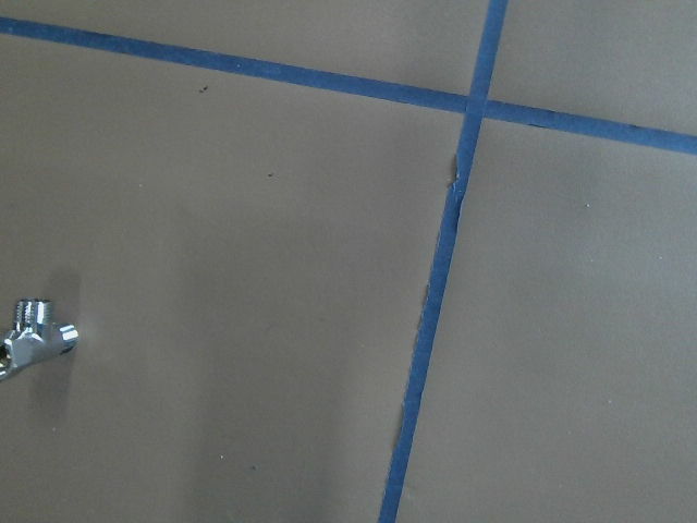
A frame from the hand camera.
What distance separates point <184, 433> from point <516, 145>? (in millimeters) Answer: 265
Please tell me the depth of point <203, 29> as seen from the camera. (in millimeters) Answer: 301
quick q: point <635, 483> under 600 mm from the cam? Write 1 for yes and 0 for no. Answer: 1
How far apart are point <569, 98> and point <635, 483> in real space, point to point? (in millimeters) Answer: 225
how far point <309, 499> from point <203, 29>
(in millimeters) Answer: 292
Can you tell how far point <621, 390> is from the camera? (in millimeters) Answer: 290
So how far away from us is point <569, 98> in this picture? (in millimeters) Answer: 285
